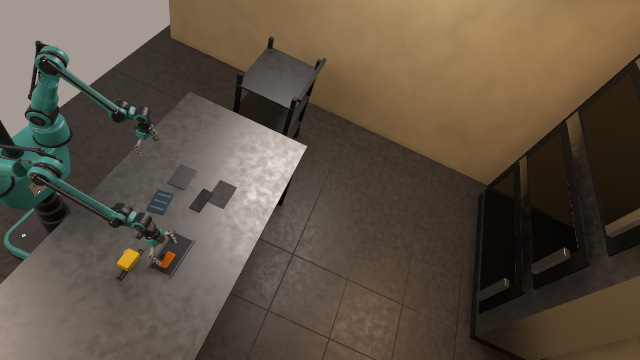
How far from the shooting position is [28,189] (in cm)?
176.0

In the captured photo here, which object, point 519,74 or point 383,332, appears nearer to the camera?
point 383,332

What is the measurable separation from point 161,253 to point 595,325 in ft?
8.748

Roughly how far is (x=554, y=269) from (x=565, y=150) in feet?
3.222

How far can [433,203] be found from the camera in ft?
12.235

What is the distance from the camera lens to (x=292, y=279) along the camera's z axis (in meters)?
2.851

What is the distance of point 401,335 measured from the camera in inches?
111.62

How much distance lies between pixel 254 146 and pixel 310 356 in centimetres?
154.5

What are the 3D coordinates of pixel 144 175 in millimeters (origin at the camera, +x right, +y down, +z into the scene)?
(-1051, -27, 2152)

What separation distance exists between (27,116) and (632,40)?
388.1cm

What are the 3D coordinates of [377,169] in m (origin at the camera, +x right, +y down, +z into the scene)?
(0.606, -0.111, 3.786)

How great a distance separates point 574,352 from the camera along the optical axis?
267.7 centimetres

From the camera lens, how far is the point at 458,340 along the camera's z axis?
2943 millimetres

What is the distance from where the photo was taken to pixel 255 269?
2.815 m

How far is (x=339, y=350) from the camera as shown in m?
2.642

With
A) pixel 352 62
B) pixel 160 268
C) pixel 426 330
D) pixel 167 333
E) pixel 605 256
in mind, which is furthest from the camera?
pixel 352 62

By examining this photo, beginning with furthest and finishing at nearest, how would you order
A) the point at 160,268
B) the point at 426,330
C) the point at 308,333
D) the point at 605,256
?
the point at 426,330, the point at 308,333, the point at 605,256, the point at 160,268

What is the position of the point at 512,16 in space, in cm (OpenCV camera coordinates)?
(150.5, -127.8, 280.8)

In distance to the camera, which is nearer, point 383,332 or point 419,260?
point 383,332

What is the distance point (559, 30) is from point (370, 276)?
244.7 centimetres

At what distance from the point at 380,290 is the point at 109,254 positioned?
203.9 centimetres

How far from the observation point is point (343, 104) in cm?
396.0

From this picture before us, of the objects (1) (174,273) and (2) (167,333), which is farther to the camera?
(1) (174,273)
